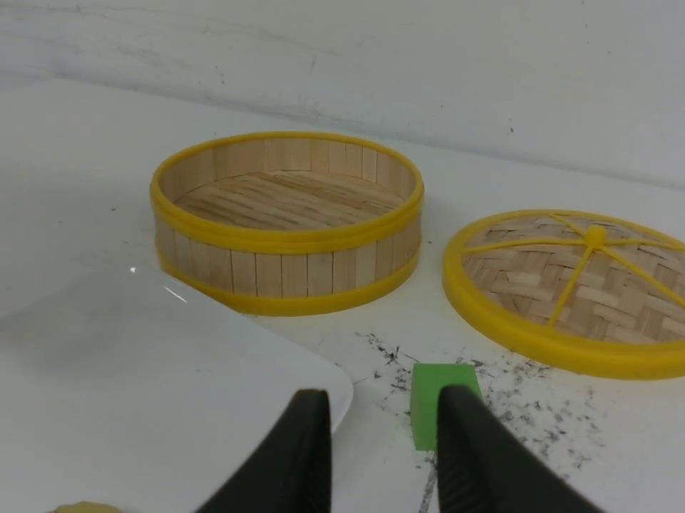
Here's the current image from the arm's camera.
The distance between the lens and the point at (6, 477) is 0.336 m.
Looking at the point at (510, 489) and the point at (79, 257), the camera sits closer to the point at (510, 489).
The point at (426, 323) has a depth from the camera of 0.463 m.
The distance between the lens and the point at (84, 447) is 0.353 m.
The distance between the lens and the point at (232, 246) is 0.447 m.
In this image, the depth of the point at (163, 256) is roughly 0.504 m.
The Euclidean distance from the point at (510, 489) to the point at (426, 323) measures 0.386 m.
